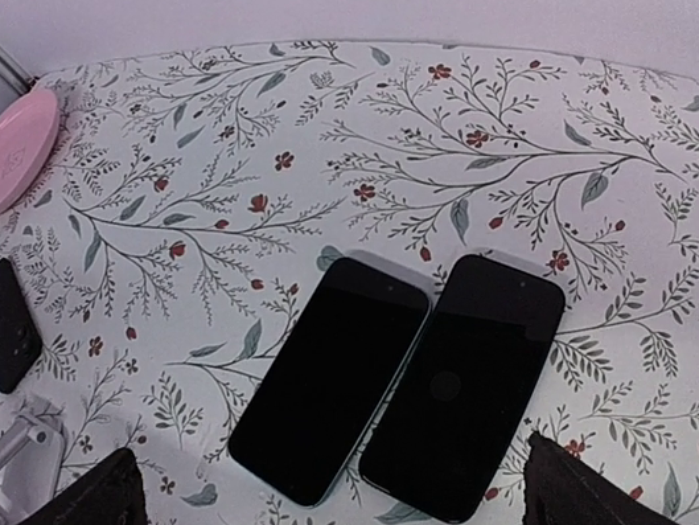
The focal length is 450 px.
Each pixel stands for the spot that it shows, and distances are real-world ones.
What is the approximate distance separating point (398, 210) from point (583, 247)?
124mm

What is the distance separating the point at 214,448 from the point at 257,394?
49 millimetres

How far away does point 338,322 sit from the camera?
269 mm

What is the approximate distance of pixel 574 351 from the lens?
0.774 ft

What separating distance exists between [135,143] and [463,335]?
0.352 metres

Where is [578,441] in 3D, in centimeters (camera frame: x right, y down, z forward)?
(12.7, 10.0, 21.6)

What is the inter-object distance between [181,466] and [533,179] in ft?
0.991

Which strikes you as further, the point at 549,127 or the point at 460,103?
the point at 460,103

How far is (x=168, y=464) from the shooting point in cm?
26.5

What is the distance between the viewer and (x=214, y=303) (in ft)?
1.001

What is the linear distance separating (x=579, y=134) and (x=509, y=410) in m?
0.198

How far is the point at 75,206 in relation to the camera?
38.8 cm

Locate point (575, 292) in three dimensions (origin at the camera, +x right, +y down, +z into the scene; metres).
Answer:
(0.136, 0.019, 0.248)

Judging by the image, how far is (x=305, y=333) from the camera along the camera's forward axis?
0.271 metres

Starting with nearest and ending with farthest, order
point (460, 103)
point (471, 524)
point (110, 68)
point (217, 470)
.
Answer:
1. point (471, 524)
2. point (217, 470)
3. point (460, 103)
4. point (110, 68)

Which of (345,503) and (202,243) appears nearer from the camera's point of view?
(345,503)

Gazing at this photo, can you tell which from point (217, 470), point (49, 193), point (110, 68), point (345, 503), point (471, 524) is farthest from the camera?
point (110, 68)

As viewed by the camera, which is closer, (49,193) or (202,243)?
(202,243)

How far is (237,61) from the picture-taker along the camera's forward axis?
409mm

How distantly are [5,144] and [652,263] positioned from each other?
2.351ft

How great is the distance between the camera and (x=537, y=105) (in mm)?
306

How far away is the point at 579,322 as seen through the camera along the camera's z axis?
24.2 cm

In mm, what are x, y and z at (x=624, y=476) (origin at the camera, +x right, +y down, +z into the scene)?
(154, 120, 200)
